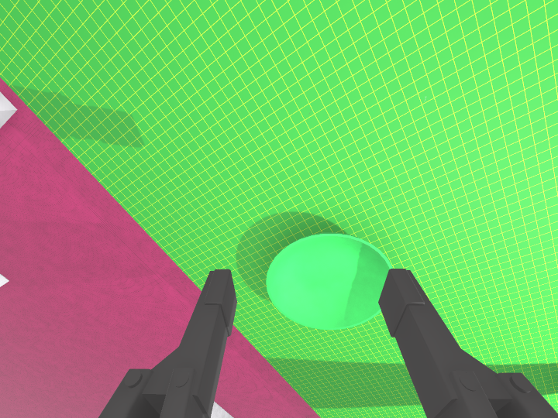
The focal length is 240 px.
Please report the distance between the lens and point (338, 87).
Answer:
8.4 inches
the depth at the bowl @ (328, 281)?
Answer:
12.1 inches
Which object has the greater depth, point (111, 358) or point (299, 169)?
Answer:
point (111, 358)
